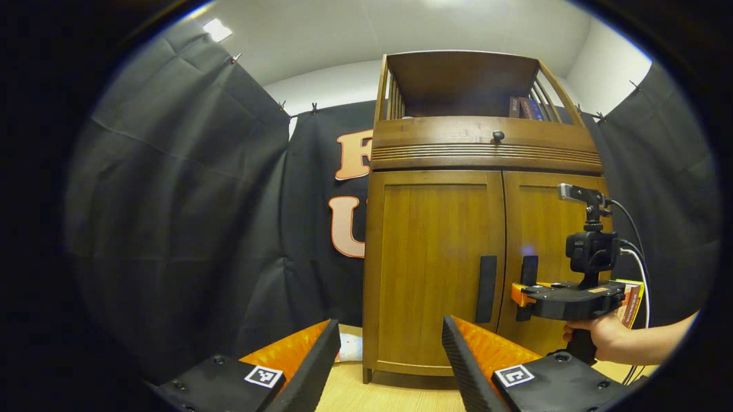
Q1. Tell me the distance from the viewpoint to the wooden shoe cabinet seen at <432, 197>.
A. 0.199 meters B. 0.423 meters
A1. B

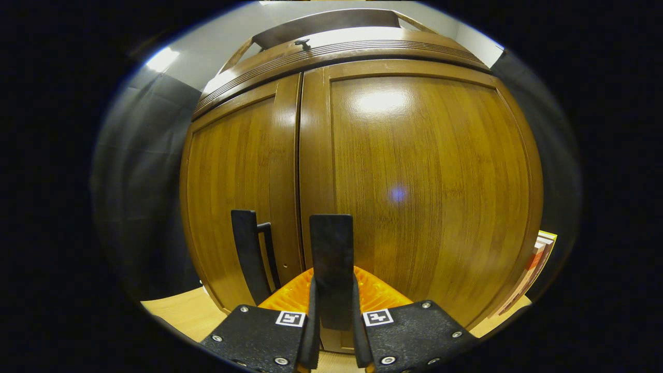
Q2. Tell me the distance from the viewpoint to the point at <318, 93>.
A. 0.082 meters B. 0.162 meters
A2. B

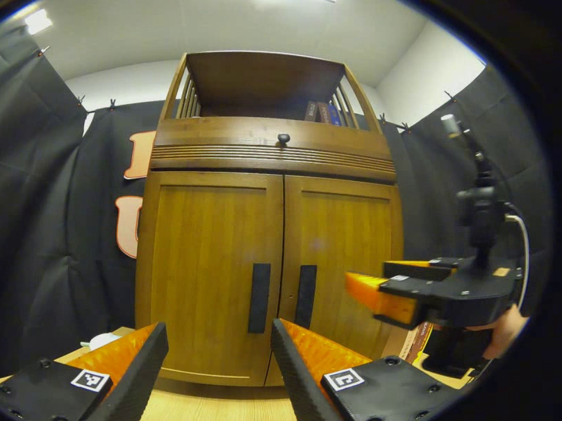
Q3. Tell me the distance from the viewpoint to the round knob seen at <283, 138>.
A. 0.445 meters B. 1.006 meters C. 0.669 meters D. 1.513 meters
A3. A

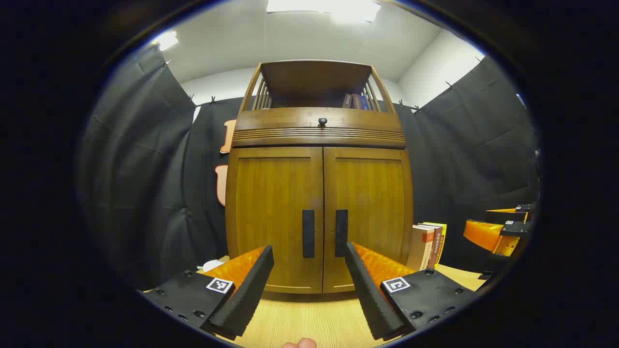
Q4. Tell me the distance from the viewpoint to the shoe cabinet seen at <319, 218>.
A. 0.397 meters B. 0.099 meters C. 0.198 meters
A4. A

